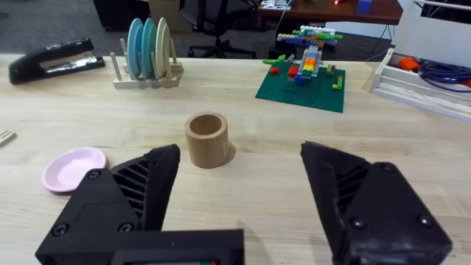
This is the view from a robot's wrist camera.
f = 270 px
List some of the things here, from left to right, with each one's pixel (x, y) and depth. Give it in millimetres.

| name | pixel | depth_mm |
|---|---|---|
| wooden fork | [5, 135] | 432 |
| pink plate | [65, 172] | 368 |
| black stapler | [76, 56] | 590 |
| blue plate | [135, 34] | 487 |
| blue plate | [149, 35] | 489 |
| wooden cup | [206, 132] | 389 |
| black office chair | [210, 17] | 1994 |
| colorful lego model | [314, 38] | 502 |
| green lego baseplate | [317, 92] | 522 |
| colorful lego model | [330, 68] | 571 |
| dark blue cable | [432, 73] | 481 |

